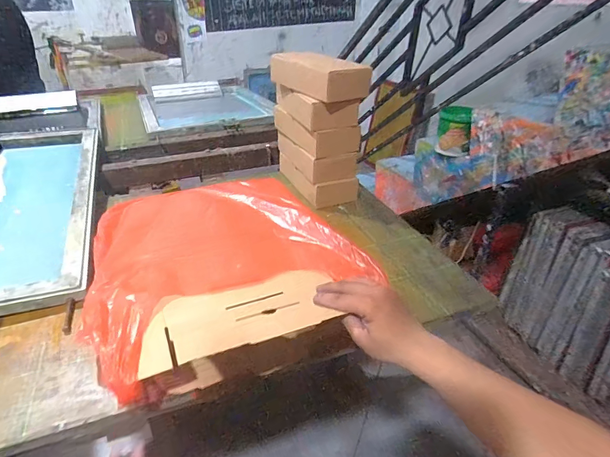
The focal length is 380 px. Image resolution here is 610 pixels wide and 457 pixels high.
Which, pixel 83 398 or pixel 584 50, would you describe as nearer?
pixel 83 398

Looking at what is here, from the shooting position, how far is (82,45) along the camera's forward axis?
2187 millimetres

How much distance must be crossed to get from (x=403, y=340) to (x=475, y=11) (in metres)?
1.490

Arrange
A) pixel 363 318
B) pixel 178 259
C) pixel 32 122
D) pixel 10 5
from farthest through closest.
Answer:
pixel 10 5
pixel 32 122
pixel 178 259
pixel 363 318

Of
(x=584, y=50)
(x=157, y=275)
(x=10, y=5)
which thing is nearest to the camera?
(x=157, y=275)

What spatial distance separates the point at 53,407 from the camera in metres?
0.441

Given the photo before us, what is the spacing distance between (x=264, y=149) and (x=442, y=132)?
3.093ft

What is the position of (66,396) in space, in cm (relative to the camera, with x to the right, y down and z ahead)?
(-30.3, 21.4, 45.5)

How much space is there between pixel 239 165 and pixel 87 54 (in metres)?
1.899

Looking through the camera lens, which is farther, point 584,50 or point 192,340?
point 584,50

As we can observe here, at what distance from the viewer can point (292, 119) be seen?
0.873 m

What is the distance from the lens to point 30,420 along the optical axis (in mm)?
423

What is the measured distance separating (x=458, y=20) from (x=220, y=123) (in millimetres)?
1037

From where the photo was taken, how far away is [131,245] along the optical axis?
61.2cm

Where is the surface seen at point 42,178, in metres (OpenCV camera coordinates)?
(-0.625, -0.119, 0.846)

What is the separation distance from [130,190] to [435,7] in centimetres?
144.9

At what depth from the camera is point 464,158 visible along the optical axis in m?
1.602

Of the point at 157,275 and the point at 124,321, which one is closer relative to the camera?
the point at 124,321

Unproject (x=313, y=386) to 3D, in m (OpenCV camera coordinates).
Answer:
(0.028, 0.551, 1.315)

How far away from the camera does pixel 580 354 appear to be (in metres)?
1.456

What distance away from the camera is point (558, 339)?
151.8 cm

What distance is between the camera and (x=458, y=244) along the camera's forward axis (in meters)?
1.939

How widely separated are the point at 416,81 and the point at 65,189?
1.614 m
